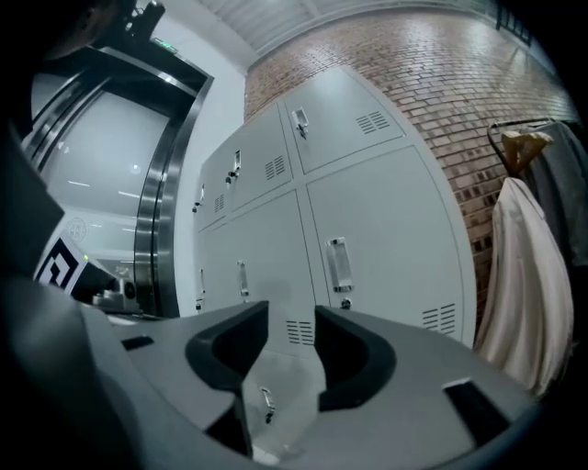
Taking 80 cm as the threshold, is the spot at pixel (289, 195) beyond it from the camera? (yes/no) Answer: no
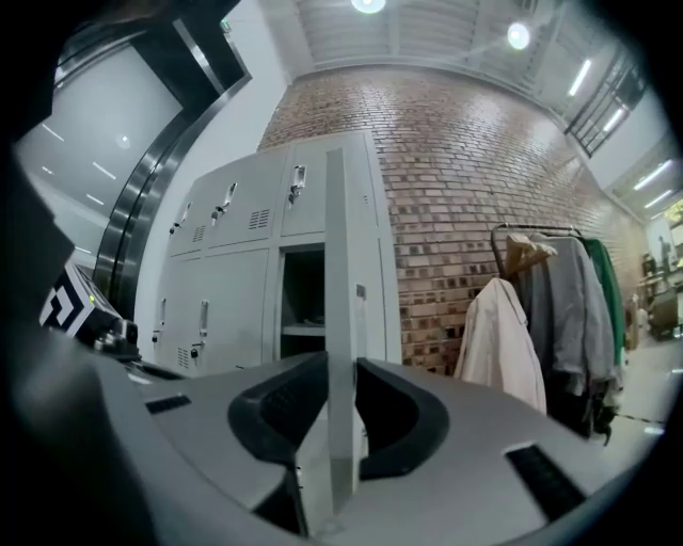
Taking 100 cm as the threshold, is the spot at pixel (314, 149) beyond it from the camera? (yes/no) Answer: no
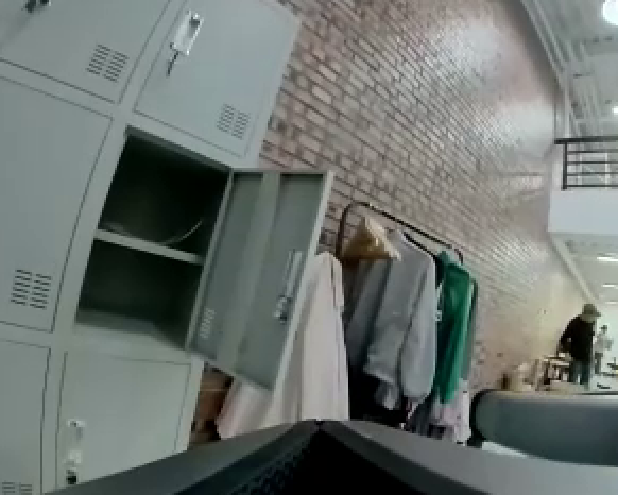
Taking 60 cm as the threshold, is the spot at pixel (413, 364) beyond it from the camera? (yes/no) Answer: yes
